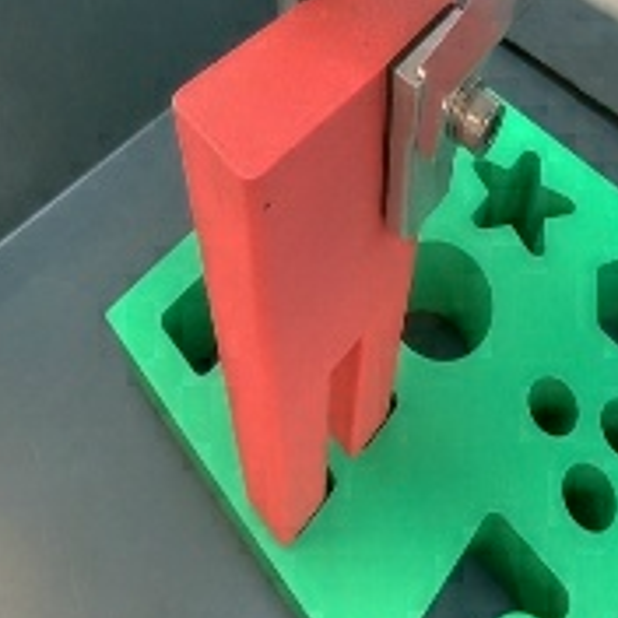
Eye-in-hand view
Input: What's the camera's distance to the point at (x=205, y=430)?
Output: 9.5 in.
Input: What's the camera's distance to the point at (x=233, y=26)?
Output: 16.1 in.
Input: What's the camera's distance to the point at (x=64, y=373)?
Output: 12.3 in.
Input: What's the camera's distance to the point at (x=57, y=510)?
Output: 11.1 in.
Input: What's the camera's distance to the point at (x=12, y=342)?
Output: 12.7 in.
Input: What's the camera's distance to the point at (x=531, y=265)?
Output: 10.6 in.
